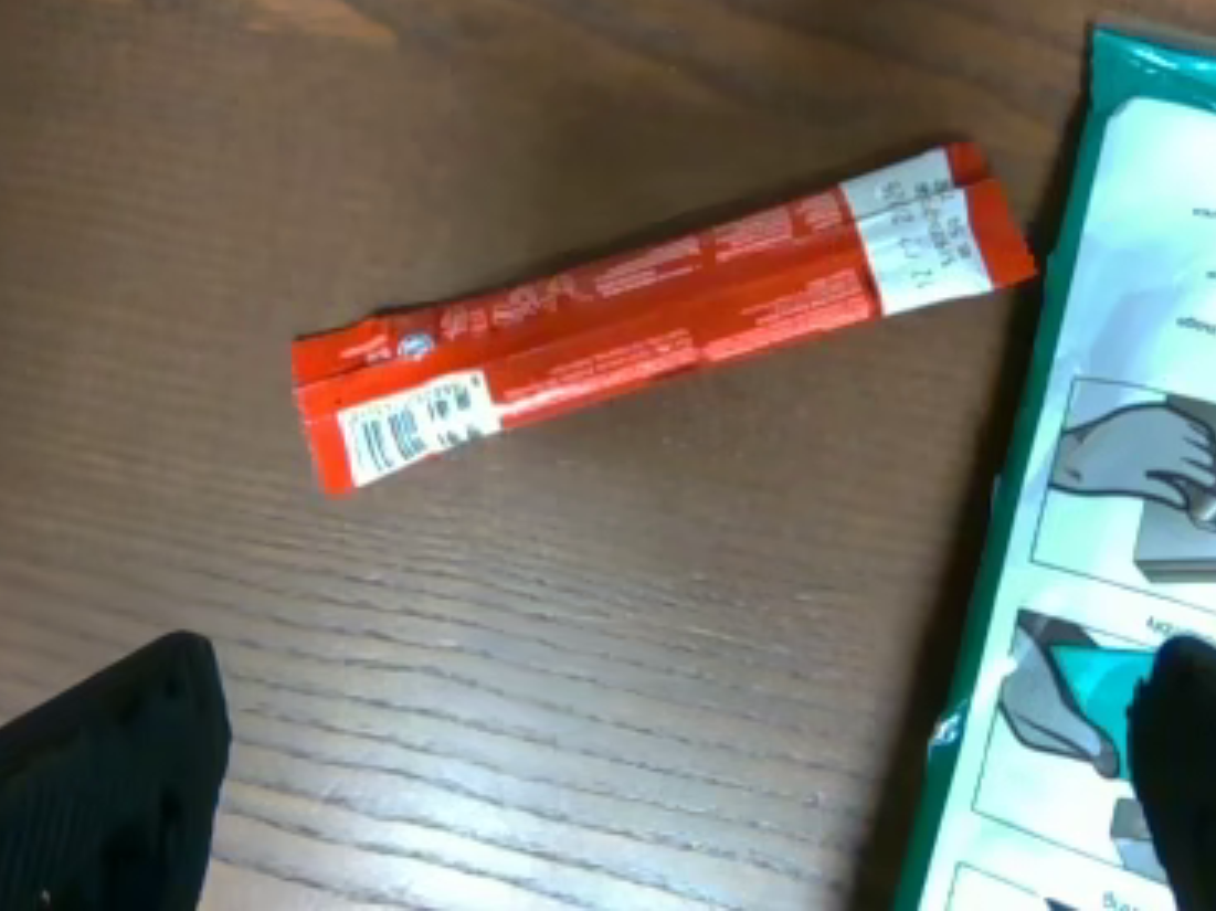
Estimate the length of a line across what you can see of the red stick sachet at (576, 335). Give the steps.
Real size ≈ 15.7 cm
Edges: (302, 420), (1008, 203)
Apparent size = √((1008 - 302)² + (420 - 203)²) = 739 px
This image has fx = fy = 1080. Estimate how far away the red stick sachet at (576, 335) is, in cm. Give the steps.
Depth = focal length × real size / apparent size = 1080 × 15.7 / 739 = 22.9 cm
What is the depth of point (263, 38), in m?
0.24
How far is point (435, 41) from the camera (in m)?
0.24
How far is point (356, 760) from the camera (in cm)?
22.6
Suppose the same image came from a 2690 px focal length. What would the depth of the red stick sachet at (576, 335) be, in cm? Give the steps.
Depth = focal length × real size / apparent size = 2690 × 15.7 / 739 = 57.1 cm
